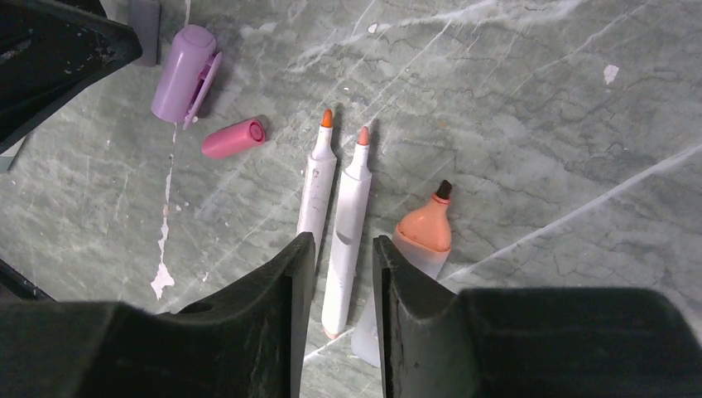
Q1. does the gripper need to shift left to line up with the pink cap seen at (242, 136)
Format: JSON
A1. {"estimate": true}

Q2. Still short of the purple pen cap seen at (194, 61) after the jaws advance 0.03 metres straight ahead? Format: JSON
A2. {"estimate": true}

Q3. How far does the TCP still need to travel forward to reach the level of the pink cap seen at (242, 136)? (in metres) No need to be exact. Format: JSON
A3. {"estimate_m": 0.04}

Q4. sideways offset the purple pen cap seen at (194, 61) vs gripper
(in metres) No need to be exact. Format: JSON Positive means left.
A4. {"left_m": 0.06}

